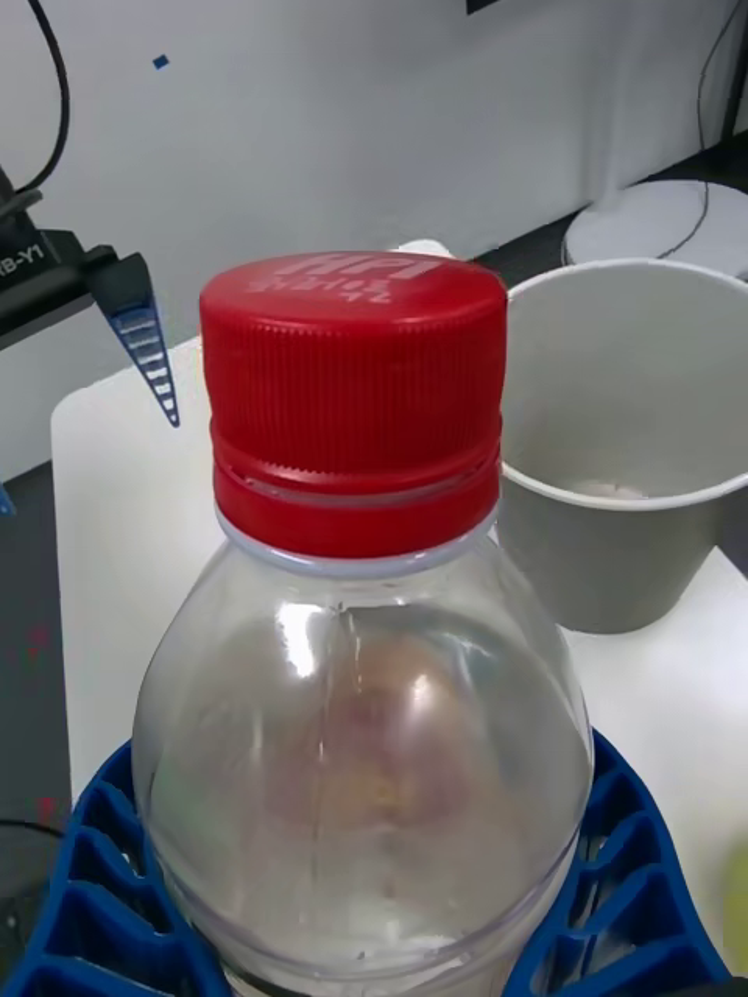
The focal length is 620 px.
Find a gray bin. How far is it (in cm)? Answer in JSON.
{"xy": [624, 435], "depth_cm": 53.6}
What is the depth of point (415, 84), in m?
1.566
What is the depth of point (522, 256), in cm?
206.4
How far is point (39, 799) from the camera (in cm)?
129.6
